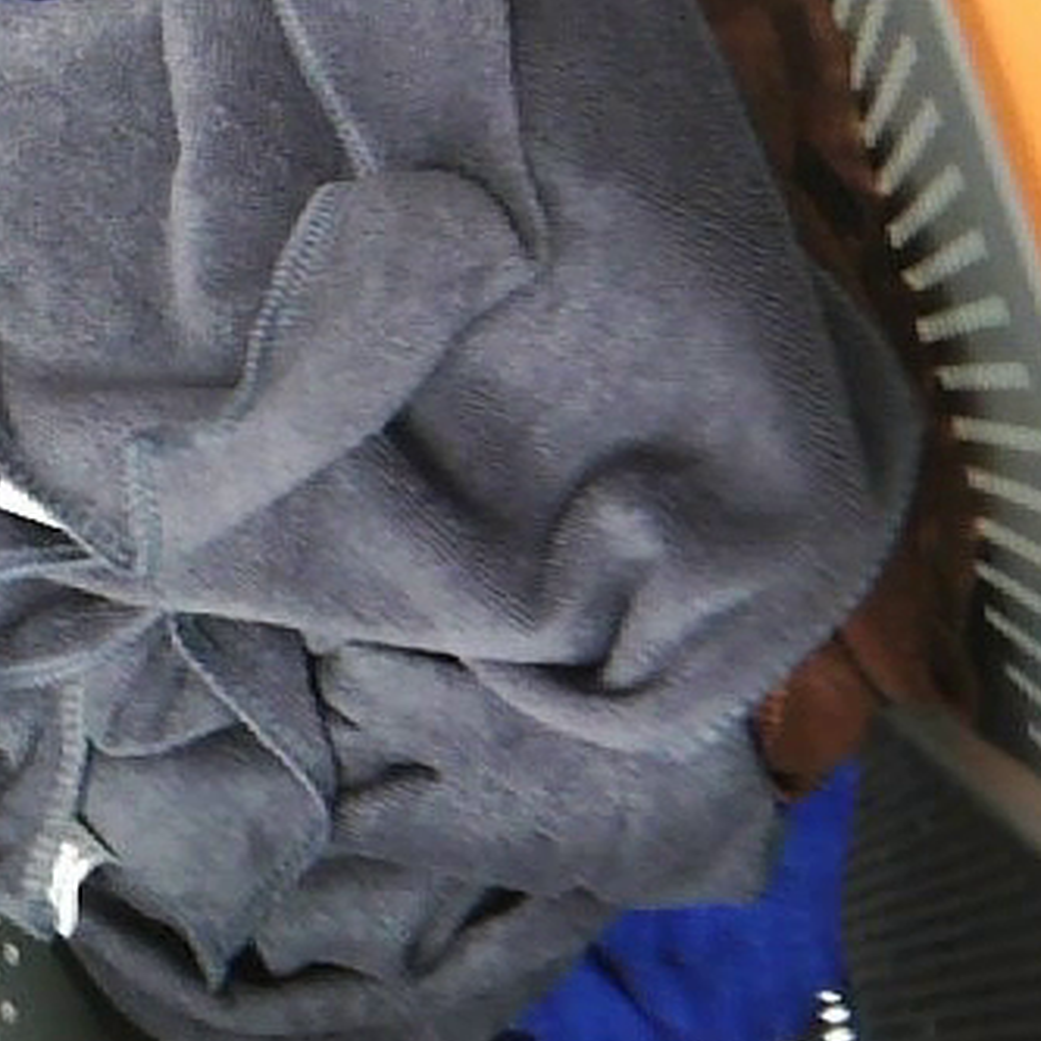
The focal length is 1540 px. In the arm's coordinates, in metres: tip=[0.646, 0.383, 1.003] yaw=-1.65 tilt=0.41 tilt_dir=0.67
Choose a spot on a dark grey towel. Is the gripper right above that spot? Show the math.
Dark grey towel: pixel (361, 273)
Where the gripper would land: (623, 542)
Gap right in the picture ≈ -0.041 m
Gap up in the picture ≈ 0.047 m
Picture right, in the arm's axes = (cos(yaw), sin(yaw)) = (cos(-1.65), sin(-1.65)) = (-0.079, -0.997)
Picture up, in the arm's axes = (-sin(yaw), cos(yaw)) = (0.997, -0.079)
Move = gap right · picture right + gap up · picture up = -0.041 · (-0.079, -0.997) + 0.047 · (0.997, -0.079) = (0.050, 0.037) m
Target = tip + move = (0.646, 0.383) + (0.050, 0.037) = (0.696, 0.420) m
Distance to move = √(0.050² + 0.037²) = 0.062 m
Lined up (within 0.02 m)? 0.062 ≥ 0.02, so no
